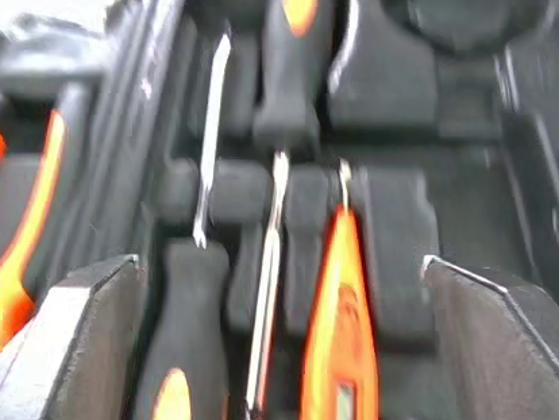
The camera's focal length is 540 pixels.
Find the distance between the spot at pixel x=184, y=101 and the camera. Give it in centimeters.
18.7 centimeters.
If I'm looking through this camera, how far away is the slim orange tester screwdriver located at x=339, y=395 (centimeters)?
12.5 centimeters.
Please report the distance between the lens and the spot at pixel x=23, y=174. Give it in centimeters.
17.4 centimeters.
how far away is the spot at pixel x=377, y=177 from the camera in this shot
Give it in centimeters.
16.0 centimeters.
